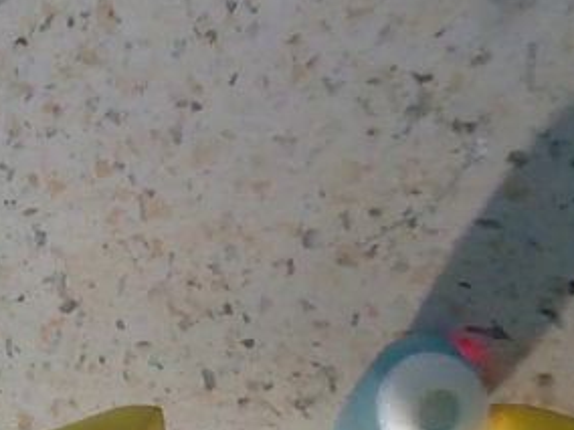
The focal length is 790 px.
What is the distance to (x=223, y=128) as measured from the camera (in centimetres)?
11.3

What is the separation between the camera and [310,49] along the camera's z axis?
0.107 meters

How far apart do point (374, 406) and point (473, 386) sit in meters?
0.014

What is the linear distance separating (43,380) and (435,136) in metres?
0.075

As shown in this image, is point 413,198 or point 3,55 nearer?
point 413,198

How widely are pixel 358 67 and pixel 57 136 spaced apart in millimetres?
50

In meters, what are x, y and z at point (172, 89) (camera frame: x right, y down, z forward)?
(-0.017, -0.018, 0.115)

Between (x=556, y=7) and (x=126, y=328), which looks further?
(x=126, y=328)

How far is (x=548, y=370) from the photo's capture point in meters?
0.101

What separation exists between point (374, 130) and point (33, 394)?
72mm

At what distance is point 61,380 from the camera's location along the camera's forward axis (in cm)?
13.0

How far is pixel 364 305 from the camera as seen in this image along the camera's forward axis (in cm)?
10.9

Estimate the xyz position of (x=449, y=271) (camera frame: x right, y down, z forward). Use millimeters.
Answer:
(21, 7, 104)

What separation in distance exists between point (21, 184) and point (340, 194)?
5.4 cm

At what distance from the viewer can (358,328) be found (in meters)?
0.109

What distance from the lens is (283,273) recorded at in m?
0.113

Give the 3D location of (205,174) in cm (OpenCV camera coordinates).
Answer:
(-1.2, -0.6, 11.5)

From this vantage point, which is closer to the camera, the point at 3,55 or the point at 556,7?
the point at 556,7

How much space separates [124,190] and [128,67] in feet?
0.061

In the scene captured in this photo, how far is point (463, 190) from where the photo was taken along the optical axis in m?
0.102

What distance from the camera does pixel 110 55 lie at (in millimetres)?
119
